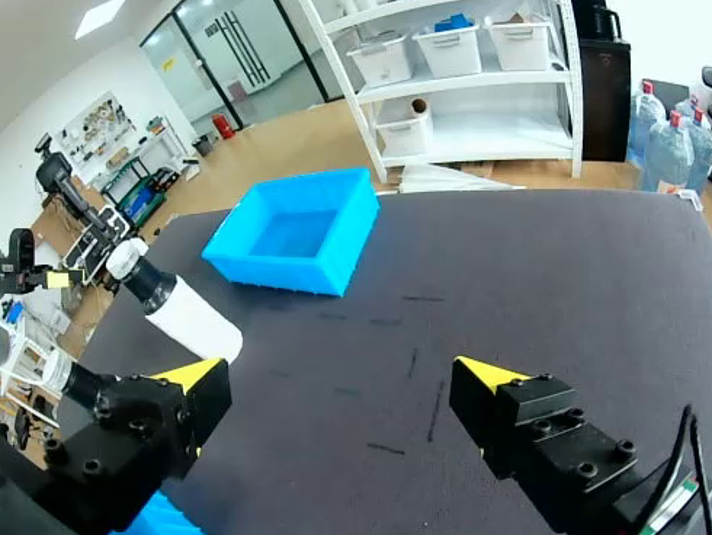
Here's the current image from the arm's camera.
Operator: Okay, the surface at (x=135, y=165) versus the surface at (x=337, y=351): which one's closer to the camera?
1. the surface at (x=135, y=165)
2. the surface at (x=337, y=351)
Robot: 2
Operator: Okay, the surface at (x=132, y=87) versus the surface at (x=352, y=138): which one's closer to the camera?
1. the surface at (x=352, y=138)
2. the surface at (x=132, y=87)
Robot: 1
Operator: Okay, the surface at (x=275, y=476) versus the surface at (x=470, y=458): which one's closer to the camera?
1. the surface at (x=275, y=476)
2. the surface at (x=470, y=458)
Robot: 2
Operator: What is the distance between the surface at (x=337, y=351) and the surface at (x=352, y=138), measured point to point?
1. 2.4 m
2. 1.3 m
3. 4.3 m
4. 8.0 m
Robot: 1
